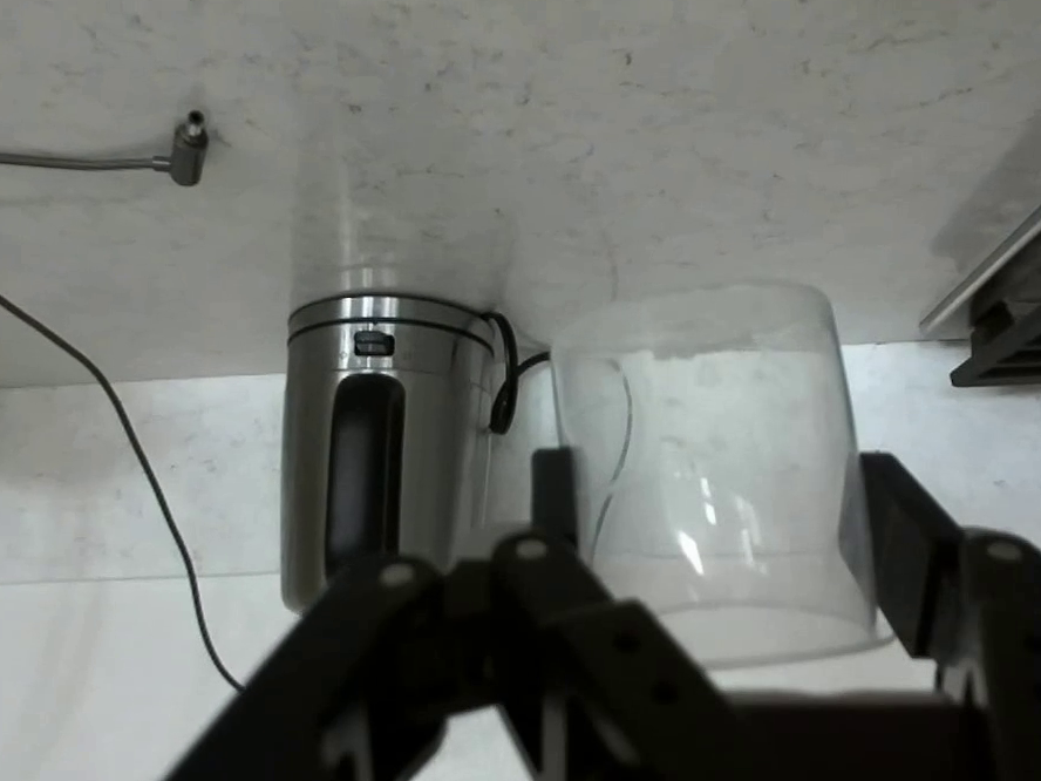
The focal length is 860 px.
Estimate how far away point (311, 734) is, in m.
0.087
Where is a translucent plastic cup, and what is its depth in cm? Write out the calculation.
Position in the image: (705, 420)
Edge pixels: (684, 293), (744, 665)
Apparent size = √((744 - 684)² + (665 - 293)²) = 377 px
Real size ≈ 6.6 cm
Distance from the camera = focal length × real size / apparent size = 860 × 6.6 / 377 = 15.1 cm
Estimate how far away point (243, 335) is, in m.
0.584
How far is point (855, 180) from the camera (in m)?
0.402
